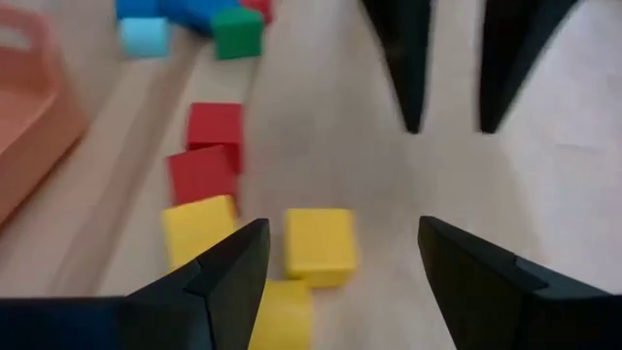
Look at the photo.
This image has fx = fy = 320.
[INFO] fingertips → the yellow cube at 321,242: 0.035 m
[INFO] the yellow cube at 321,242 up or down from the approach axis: down
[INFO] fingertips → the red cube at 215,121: 0.104 m
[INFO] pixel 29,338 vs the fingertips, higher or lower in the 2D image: lower
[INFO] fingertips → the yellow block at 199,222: 0.068 m
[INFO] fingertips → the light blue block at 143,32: 0.221 m
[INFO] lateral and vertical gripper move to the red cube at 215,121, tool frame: left: 0.065 m, up: 0.023 m
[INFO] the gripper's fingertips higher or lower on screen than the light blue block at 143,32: lower
